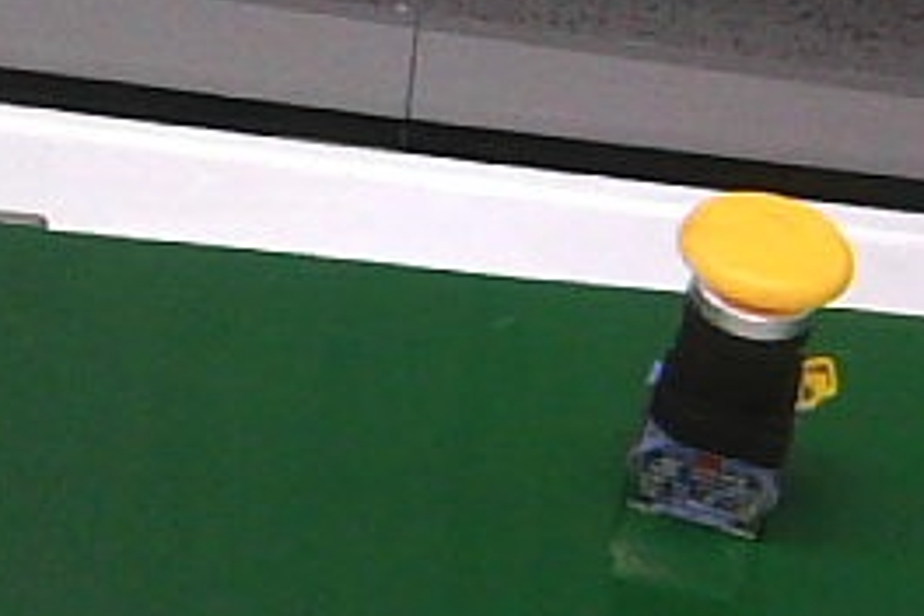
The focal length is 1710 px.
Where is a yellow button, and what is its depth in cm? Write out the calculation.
Position in the image: (764, 253)
Opposite edges: (684, 253), (852, 253)
Size in pixels = 852 - 684 = 168 px
True size ≈ 3.6 cm
Distance from the camera = focal length × true size / size in pixels = 1710 × 3.6 / 168 = 36.6 cm
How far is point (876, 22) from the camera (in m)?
0.586
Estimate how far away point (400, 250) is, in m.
0.578
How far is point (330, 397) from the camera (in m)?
0.417
